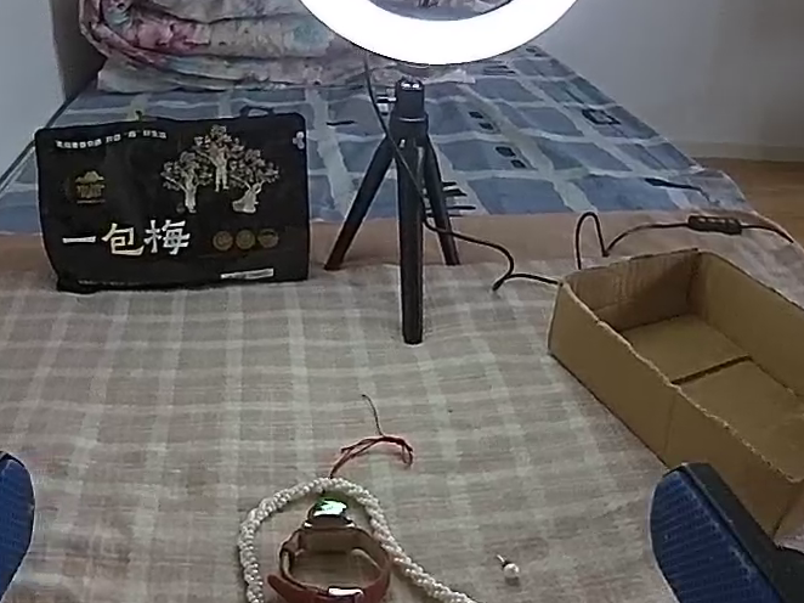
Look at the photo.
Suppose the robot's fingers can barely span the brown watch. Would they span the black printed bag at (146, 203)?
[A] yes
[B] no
[B]
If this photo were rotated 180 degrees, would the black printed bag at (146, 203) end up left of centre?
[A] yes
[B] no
[B]
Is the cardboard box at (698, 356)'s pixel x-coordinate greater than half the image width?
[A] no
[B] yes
[B]
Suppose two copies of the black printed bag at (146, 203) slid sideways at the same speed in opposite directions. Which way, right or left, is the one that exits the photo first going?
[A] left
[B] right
[A]
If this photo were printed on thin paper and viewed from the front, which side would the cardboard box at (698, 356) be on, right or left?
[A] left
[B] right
[B]
